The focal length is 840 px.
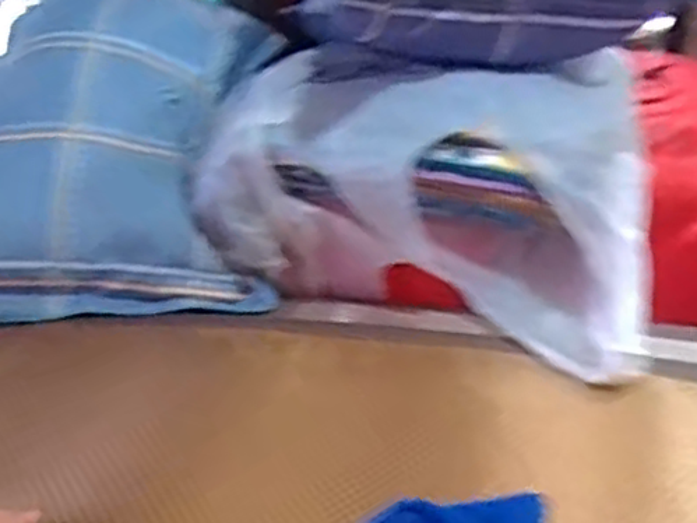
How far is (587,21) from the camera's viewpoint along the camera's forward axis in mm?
788

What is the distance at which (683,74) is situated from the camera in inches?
40.16

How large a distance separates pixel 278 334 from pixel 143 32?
521 millimetres

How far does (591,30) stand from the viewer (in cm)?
79.5

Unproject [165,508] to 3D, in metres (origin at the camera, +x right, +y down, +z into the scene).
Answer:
(-0.131, 0.177, 0.601)

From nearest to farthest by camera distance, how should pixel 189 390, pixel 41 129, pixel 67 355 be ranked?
pixel 189 390 → pixel 67 355 → pixel 41 129

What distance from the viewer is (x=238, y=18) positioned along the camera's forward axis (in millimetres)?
1240

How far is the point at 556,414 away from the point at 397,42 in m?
0.39

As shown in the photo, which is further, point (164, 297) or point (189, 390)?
point (164, 297)

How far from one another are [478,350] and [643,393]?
143 millimetres

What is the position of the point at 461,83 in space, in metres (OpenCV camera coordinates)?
(0.106, -0.167, 0.792)

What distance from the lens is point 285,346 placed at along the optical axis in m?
0.76

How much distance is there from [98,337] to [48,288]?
79 mm

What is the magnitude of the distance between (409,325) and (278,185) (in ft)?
0.62

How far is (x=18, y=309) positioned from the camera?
0.85m

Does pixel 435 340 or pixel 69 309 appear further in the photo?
pixel 69 309

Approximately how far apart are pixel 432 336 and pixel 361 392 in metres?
0.12

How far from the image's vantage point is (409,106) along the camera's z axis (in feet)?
2.62

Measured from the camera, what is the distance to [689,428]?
2.183 ft

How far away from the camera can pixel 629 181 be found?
0.77 metres

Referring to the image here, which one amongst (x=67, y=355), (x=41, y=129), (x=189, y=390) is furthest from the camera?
(x=41, y=129)

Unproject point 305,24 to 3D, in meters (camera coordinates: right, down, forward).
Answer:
(-0.066, -0.358, 1.269)
